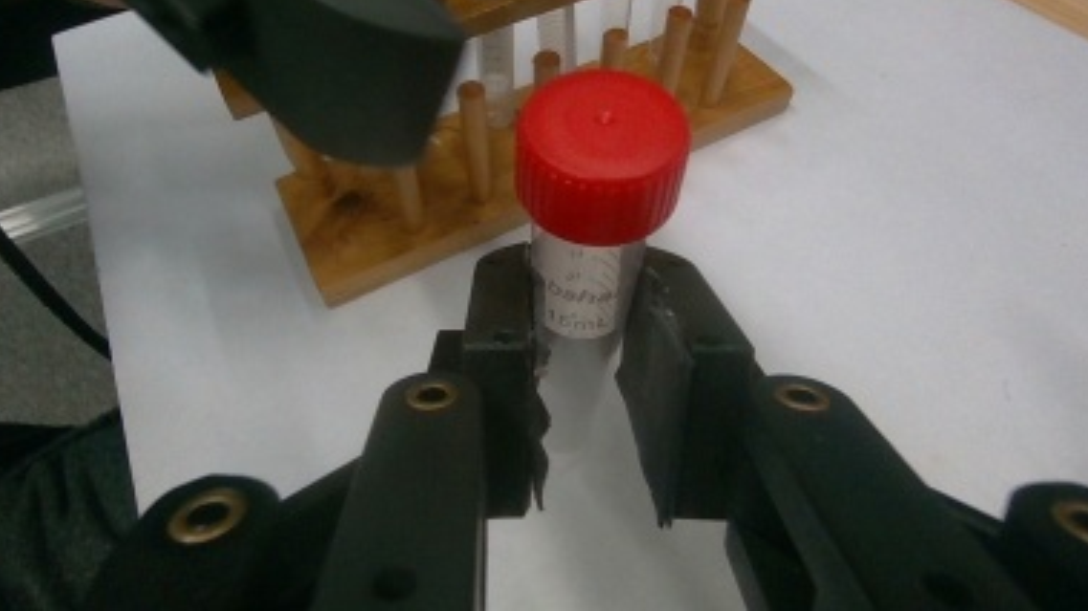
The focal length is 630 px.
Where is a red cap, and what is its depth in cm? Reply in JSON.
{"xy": [601, 130], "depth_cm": 6.2}
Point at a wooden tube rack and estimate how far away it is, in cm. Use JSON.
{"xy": [383, 219], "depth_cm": 25.9}
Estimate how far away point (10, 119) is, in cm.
131.5
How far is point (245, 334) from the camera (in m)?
0.245
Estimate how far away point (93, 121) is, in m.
0.323
